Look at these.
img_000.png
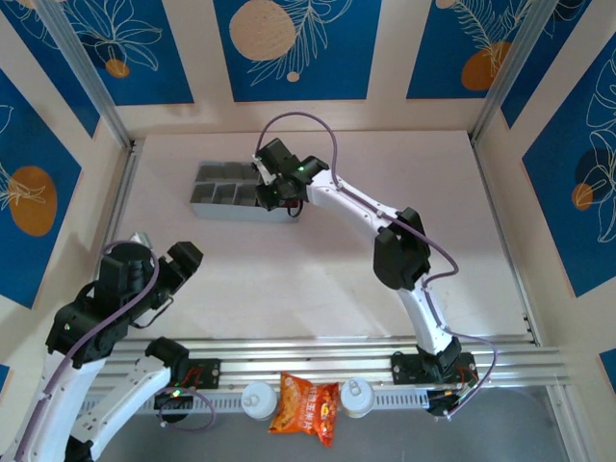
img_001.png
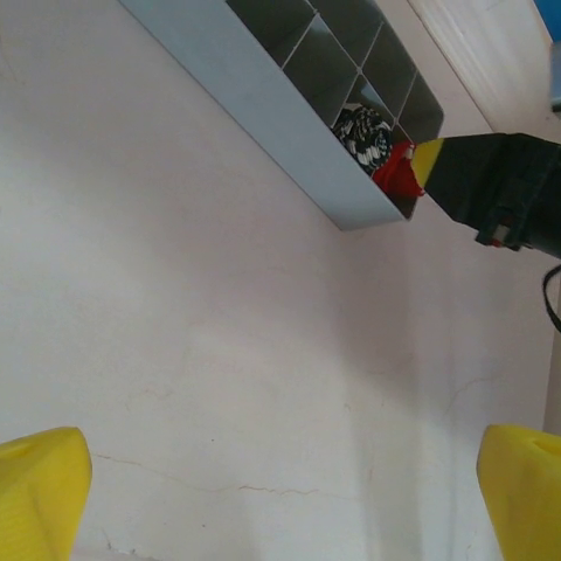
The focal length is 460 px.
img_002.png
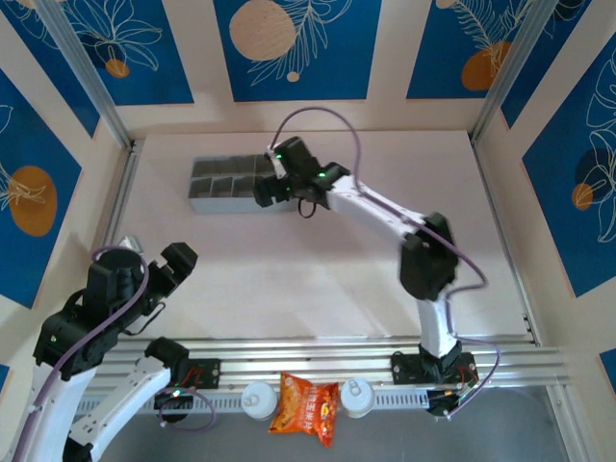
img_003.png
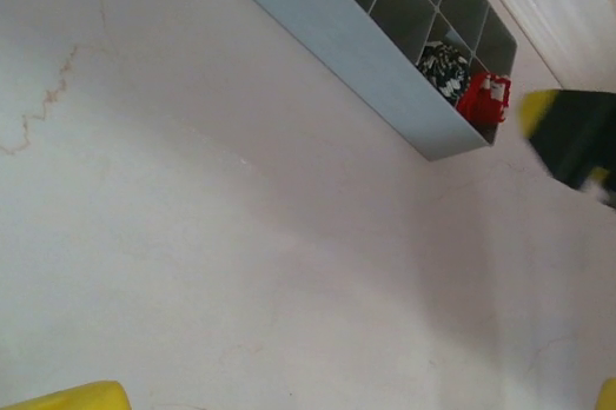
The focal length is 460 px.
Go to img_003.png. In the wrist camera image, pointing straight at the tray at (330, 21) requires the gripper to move up.
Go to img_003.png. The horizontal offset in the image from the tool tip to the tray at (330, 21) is twenty-four millimetres left.
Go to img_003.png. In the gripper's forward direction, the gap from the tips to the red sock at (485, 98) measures four hundred three millimetres.
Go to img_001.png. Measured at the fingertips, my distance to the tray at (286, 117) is three hundred thirty-one millimetres.
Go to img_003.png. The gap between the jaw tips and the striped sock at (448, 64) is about four hundred thirteen millimetres.
